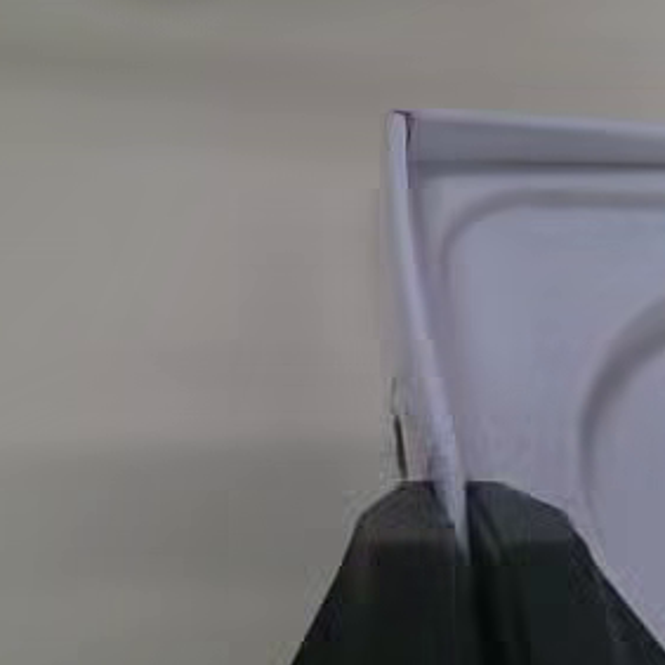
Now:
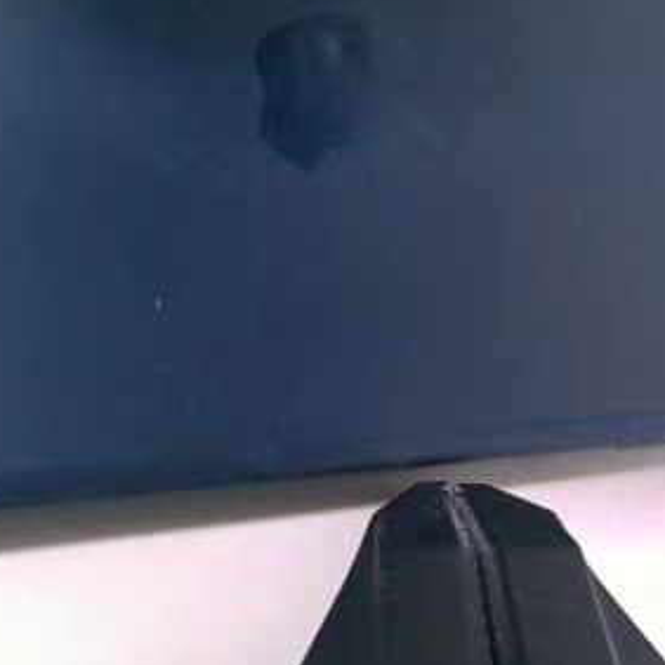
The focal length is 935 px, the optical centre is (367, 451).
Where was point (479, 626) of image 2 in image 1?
on the gripper
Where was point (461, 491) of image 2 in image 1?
on the gripper
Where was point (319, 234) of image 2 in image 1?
out of view
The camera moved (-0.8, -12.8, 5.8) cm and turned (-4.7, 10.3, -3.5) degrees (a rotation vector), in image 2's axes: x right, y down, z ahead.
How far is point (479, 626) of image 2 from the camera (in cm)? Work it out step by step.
Same point in image 1: it moves with the camera, so can't triangulate
Estimated depth: about 6.8 cm
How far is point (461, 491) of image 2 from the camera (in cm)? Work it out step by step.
Same point in image 1: it moves with the camera, so can't triangulate
Estimated depth: about 8.6 cm
